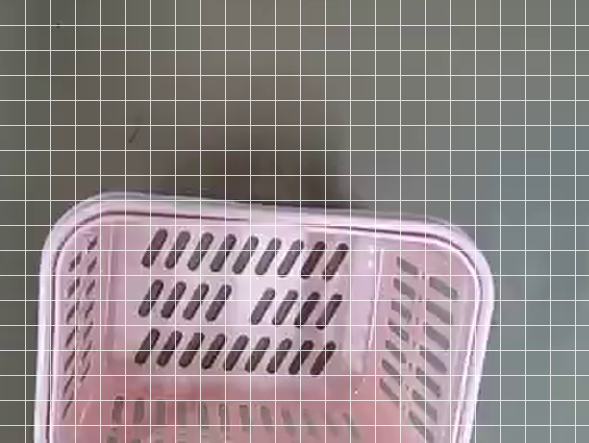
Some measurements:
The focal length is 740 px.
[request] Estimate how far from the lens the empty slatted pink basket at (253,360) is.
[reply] 0.610 meters
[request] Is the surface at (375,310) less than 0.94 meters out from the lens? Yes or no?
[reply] yes
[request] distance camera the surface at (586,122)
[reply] 0.617 meters
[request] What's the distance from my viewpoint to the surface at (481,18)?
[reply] 0.591 meters
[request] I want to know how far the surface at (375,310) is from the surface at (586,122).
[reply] 0.221 meters
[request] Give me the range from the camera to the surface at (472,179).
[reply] 0.611 meters
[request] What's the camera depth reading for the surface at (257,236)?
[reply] 0.595 meters
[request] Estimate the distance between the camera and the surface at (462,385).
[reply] 0.481 meters
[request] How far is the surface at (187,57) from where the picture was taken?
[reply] 0.562 meters
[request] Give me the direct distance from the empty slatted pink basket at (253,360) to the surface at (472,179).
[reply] 0.228 meters
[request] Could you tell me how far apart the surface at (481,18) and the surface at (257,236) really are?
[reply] 0.239 meters
